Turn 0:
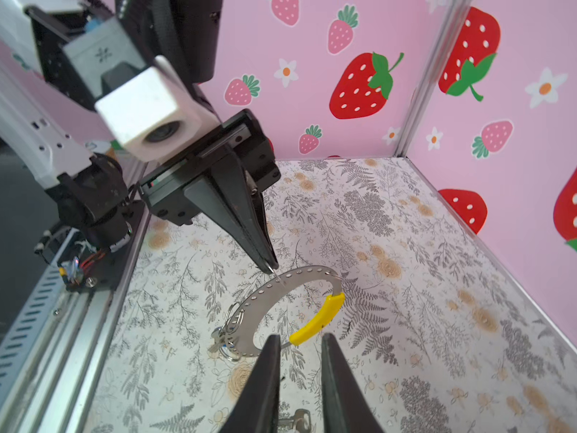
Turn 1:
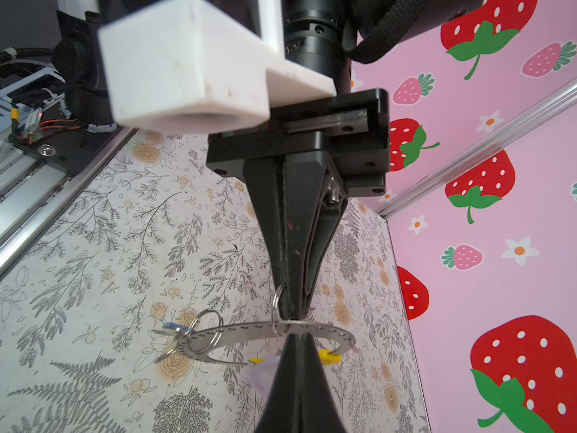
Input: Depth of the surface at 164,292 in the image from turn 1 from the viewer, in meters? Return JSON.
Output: {"estimate_m": 0.33}
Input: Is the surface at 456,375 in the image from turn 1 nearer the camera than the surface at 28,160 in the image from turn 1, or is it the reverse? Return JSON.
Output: {"estimate": "surface at 28,160 in the image from turn 1"}
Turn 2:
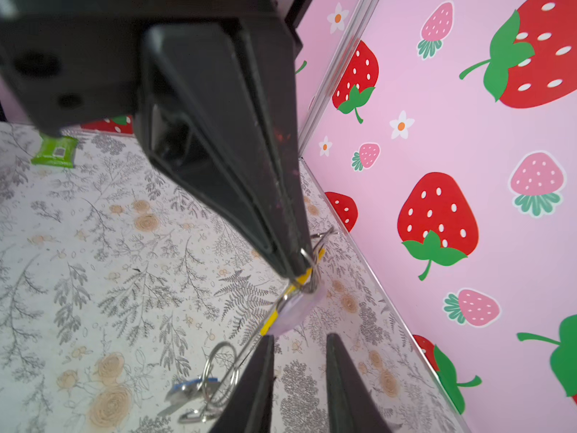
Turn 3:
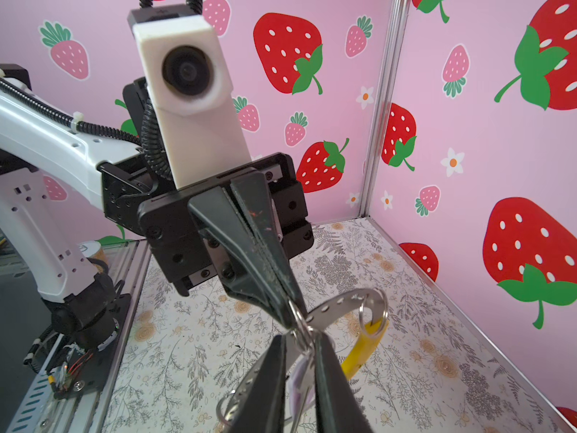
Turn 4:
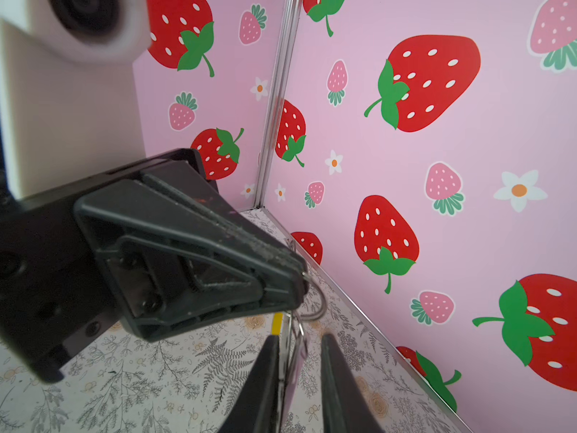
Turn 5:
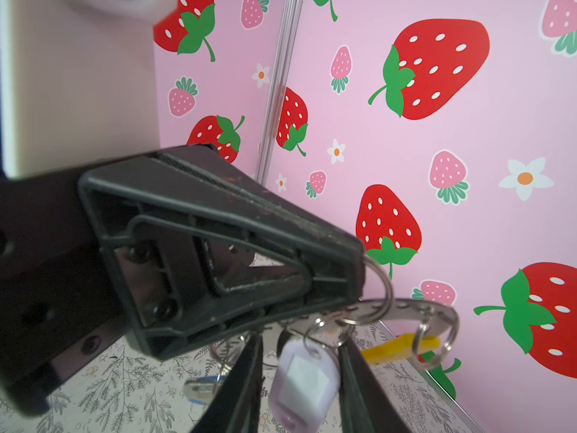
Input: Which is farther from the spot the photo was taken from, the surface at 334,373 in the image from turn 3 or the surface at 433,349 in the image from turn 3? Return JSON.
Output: {"estimate": "surface at 433,349 in the image from turn 3"}
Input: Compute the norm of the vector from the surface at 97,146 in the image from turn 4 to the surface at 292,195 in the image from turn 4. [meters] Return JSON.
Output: {"estimate_m": 0.73}
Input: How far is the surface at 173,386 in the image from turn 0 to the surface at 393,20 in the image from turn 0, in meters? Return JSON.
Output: {"estimate_m": 0.82}
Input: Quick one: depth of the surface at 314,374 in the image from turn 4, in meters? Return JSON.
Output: {"estimate_m": 0.49}
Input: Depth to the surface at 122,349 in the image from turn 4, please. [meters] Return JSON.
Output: {"estimate_m": 0.46}
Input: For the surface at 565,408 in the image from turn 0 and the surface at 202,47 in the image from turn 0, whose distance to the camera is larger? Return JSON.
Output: {"estimate": "surface at 565,408 in the image from turn 0"}
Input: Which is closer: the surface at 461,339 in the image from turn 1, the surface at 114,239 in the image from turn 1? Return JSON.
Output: {"estimate": "surface at 114,239 in the image from turn 1"}
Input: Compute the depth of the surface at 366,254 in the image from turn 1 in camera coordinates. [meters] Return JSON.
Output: {"estimate_m": 0.66}
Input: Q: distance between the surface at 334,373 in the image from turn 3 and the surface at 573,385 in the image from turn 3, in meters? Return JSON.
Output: {"estimate_m": 0.61}
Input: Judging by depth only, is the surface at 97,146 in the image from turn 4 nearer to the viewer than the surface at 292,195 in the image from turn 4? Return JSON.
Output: {"estimate": true}
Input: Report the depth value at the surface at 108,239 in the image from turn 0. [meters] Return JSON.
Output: {"estimate_m": 0.44}
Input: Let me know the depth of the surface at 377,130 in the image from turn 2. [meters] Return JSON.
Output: {"estimate_m": 0.63}
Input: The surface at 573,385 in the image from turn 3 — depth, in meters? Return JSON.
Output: {"estimate_m": 0.39}
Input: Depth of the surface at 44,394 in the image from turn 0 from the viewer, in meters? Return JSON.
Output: {"estimate_m": 0.32}
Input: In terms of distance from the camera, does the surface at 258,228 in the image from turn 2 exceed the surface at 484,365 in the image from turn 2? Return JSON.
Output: {"estimate": false}
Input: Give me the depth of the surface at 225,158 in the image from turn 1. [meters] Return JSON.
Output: {"estimate_m": 0.14}
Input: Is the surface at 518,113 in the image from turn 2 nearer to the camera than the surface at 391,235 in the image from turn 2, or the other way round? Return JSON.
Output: {"estimate": "surface at 518,113 in the image from turn 2"}
